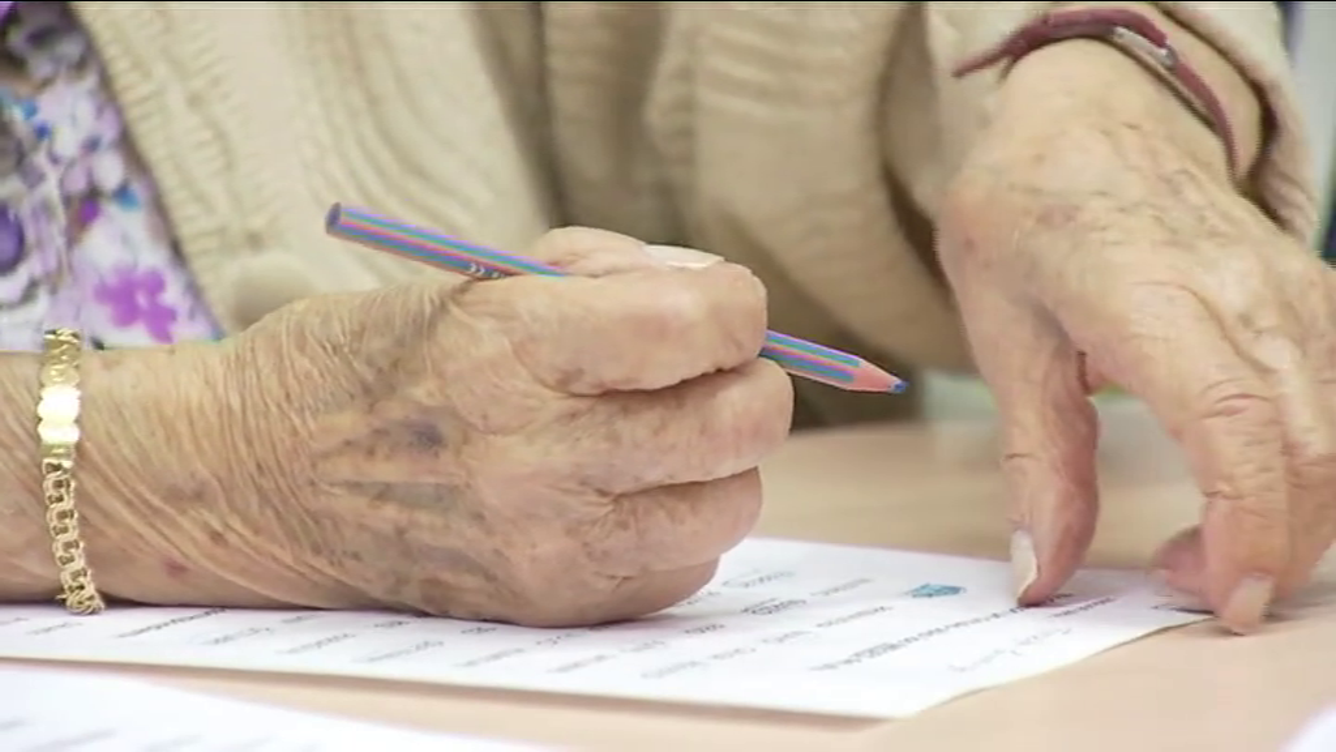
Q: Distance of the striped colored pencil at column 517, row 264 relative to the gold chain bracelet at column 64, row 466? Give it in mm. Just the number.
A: 140
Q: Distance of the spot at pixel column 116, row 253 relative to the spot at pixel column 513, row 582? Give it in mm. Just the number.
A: 311
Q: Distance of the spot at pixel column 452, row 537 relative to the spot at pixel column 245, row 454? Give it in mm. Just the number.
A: 67
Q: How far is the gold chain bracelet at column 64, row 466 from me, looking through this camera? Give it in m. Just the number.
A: 0.678
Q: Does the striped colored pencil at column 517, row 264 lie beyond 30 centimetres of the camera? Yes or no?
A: Yes.
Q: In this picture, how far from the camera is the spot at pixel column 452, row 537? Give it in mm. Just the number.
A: 650
